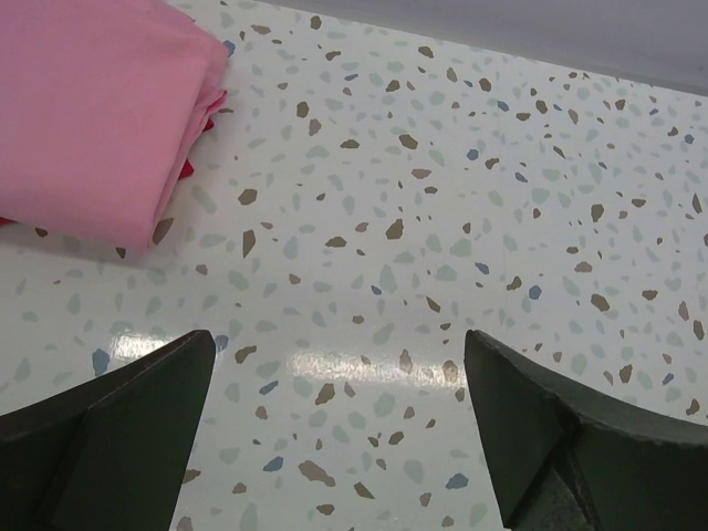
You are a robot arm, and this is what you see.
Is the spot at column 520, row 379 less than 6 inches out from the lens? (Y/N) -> Y
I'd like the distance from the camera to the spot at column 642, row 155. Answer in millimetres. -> 501 millimetres
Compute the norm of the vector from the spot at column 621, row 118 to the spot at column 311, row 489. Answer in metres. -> 0.529 metres
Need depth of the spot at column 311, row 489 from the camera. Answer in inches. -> 12.9 inches
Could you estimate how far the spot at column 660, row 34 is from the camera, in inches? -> 20.1 inches
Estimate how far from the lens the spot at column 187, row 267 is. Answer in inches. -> 14.3 inches
